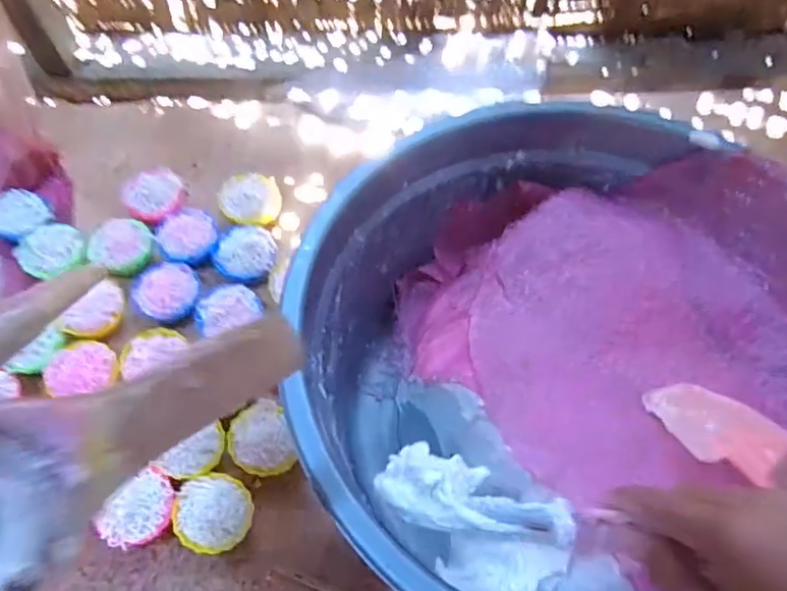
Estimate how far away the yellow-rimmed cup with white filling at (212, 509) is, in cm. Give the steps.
Endpoints: (171, 513), (254, 513)
Real size ≈ 6.7 cm
Apparent size = 254 - 171 = 83 px
Focal length ≈ 610 px
Depth = focal length × real size / apparent size = 610 × 6.7 / 83 = 49.2 cm
